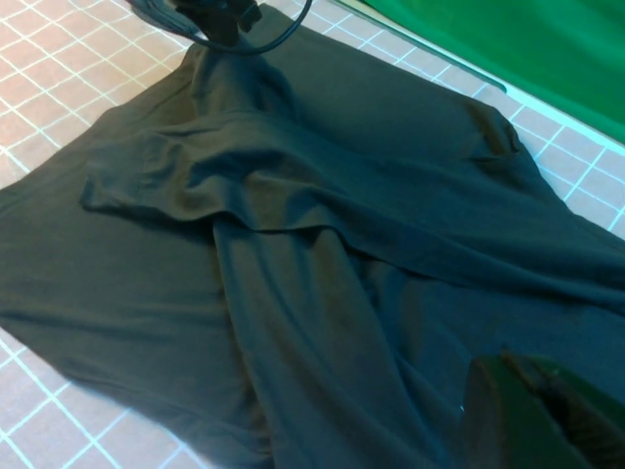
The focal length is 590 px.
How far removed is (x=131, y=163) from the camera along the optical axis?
571mm

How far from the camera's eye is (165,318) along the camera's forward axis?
1.537 ft

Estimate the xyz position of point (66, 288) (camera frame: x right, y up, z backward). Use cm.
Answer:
(-20.2, -4.4, -48.0)

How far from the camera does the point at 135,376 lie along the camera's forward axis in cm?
43.7

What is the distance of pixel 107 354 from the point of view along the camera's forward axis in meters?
0.446

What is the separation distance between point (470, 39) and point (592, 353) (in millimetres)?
396

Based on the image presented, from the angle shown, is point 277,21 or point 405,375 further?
point 277,21

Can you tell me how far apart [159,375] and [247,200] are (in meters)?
0.182

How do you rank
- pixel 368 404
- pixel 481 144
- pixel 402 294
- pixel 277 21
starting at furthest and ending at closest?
pixel 277 21 → pixel 481 144 → pixel 402 294 → pixel 368 404

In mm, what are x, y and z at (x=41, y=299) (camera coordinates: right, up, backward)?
(-218, -53, -471)

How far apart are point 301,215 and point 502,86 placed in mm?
320

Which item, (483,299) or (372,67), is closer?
(483,299)

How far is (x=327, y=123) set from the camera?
2.060 feet

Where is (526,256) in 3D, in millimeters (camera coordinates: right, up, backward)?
(188, -20, -528)

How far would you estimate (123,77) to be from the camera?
65.2 cm

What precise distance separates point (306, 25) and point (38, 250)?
16.96 inches

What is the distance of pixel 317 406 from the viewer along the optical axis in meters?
0.431

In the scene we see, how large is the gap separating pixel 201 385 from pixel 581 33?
51.7 centimetres

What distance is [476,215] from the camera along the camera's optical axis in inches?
22.30

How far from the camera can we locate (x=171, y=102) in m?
0.630

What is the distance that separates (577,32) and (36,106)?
1.854 feet

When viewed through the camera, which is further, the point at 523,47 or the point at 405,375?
the point at 523,47

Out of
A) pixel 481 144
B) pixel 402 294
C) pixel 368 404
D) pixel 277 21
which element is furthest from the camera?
pixel 277 21
